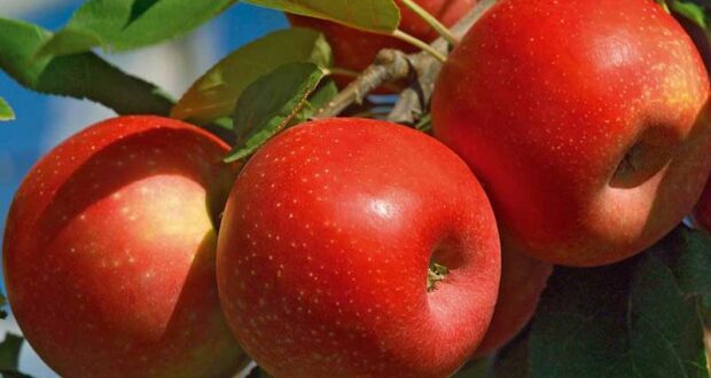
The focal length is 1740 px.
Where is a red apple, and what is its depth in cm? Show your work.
Pixel: (515, 298)
Edges: (490, 353), (531, 258)
Apparent size = sqrt((531 - 490)**2 + (353 - 258)**2) = 103 px
Actual size ~ 3.1 cm
Distance = focal length * actual size / apparent size = 1740 * 3.1 / 103 = 52.4 cm
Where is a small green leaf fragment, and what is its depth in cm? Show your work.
Pixel: (248, 71)
Edges: (171, 115), (319, 33)
Apparent size = sqrt((319 - 171)**2 + (115 - 33)**2) = 169 px
Actual size ~ 5.1 cm
Distance = focal length * actual size / apparent size = 1740 * 5.1 / 169 = 52.5 cm
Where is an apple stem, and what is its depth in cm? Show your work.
Pixel: (419, 45)
Edges: (395, 31), (446, 60)
Apparent size = sqrt((446 - 395)**2 + (60 - 31)**2) = 59 px
Actual size ~ 1.7 cm
Distance = focal length * actual size / apparent size = 1740 * 1.7 / 59 = 50.1 cm
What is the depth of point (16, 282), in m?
0.494
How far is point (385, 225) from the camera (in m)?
0.446
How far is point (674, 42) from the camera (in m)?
0.478
